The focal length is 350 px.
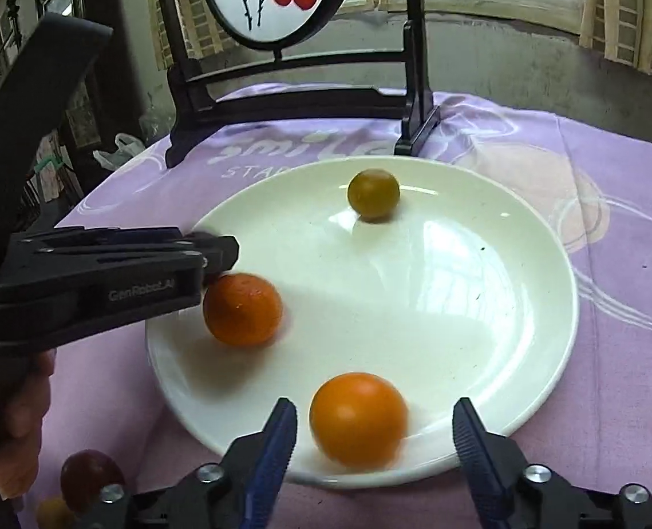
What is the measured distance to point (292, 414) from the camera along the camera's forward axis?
109 mm

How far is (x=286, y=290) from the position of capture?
229 mm

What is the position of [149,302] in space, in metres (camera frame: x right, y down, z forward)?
(-0.057, 0.010, 0.103)

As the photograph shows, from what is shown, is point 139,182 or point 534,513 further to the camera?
point 139,182

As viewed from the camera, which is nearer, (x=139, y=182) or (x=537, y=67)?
(x=139, y=182)

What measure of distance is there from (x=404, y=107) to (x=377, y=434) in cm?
34.2

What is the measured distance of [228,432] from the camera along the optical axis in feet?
0.457

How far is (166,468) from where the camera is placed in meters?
0.155

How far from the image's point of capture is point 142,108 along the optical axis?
1.373 metres

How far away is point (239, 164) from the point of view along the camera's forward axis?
0.388 m

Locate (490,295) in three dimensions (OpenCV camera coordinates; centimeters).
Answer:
(9.8, 1.7, 19.5)

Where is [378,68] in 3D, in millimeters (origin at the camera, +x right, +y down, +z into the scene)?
(131, -581, 913)

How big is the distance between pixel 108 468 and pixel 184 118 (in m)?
0.480

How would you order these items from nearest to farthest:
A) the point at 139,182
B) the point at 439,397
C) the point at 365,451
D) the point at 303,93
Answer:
the point at 365,451 → the point at 439,397 → the point at 303,93 → the point at 139,182

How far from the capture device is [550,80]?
70.7 centimetres

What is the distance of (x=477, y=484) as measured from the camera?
0.075 metres

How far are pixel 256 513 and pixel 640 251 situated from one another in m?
0.297

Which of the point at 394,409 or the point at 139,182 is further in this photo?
the point at 139,182

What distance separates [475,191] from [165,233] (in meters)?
0.217

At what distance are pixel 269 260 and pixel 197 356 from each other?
0.090 m

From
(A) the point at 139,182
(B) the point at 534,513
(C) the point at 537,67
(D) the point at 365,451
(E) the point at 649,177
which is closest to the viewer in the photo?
(B) the point at 534,513

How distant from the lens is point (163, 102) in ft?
4.357

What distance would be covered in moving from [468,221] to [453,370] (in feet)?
0.410
